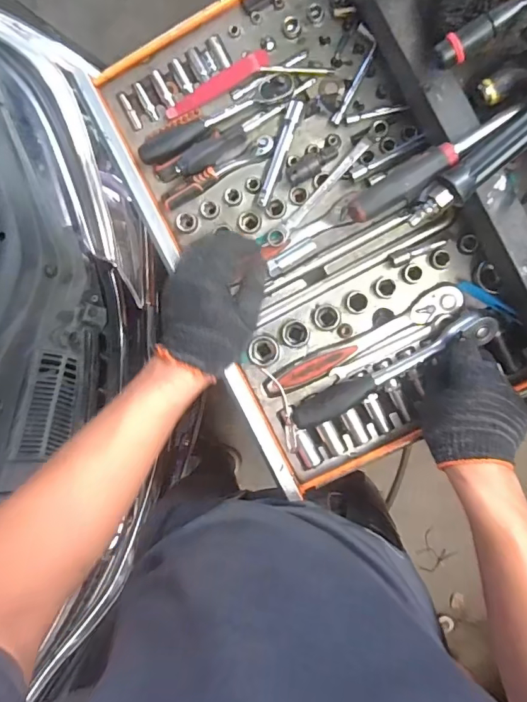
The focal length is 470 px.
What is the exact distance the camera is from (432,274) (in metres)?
0.557

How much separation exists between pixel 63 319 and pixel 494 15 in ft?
2.404

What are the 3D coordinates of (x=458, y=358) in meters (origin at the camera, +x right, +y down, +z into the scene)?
(0.204, 0.008, 0.492)

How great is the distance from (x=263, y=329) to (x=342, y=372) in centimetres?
10.9

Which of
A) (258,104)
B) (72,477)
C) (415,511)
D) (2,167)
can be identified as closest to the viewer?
(72,477)

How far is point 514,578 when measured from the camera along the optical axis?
41.9 cm

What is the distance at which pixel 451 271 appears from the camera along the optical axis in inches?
22.07

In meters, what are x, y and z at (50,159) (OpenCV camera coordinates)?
(-0.351, -0.316, 0.775)

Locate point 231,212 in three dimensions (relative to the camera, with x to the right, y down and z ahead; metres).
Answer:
(-0.040, -0.169, 0.573)

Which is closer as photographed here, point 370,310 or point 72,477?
point 72,477

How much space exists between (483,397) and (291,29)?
469 millimetres

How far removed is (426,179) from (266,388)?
293 mm

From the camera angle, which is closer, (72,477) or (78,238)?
(72,477)

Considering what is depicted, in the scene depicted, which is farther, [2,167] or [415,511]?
[415,511]

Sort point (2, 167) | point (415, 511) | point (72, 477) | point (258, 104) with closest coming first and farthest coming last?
point (72, 477), point (258, 104), point (2, 167), point (415, 511)

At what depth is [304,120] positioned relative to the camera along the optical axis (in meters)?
0.558

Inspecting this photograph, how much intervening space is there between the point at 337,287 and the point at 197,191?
0.669 ft

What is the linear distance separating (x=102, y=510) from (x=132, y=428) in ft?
0.240

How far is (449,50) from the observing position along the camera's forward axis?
1.363 ft

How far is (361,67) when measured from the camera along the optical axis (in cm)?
54.6

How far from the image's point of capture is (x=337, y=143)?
55.9cm

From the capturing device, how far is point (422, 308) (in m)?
0.558

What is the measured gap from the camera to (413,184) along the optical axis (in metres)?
0.446
